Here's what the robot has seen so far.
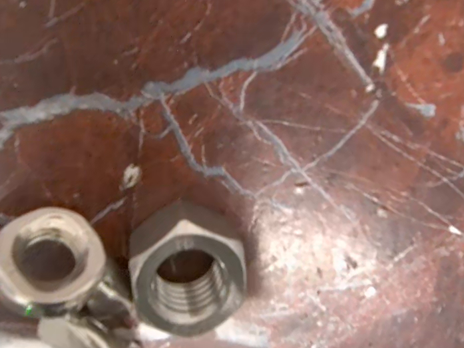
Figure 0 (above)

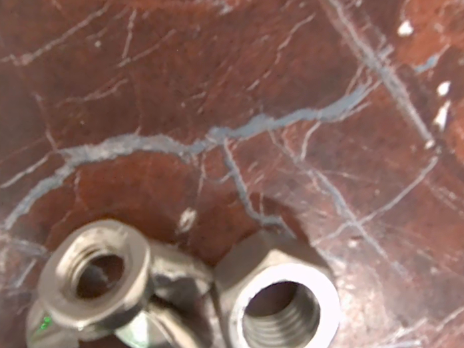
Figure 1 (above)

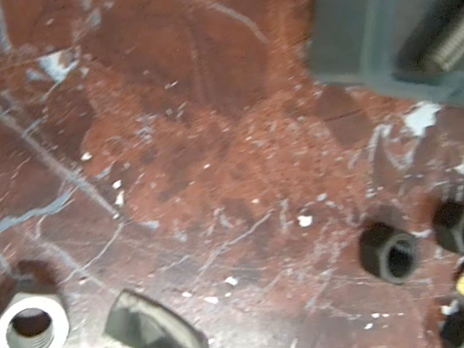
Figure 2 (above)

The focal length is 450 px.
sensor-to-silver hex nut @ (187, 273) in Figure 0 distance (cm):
10.7
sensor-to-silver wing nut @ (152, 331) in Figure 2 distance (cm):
9.3
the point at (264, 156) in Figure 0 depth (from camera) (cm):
10.2
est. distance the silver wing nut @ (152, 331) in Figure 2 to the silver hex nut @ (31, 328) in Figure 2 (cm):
9.5
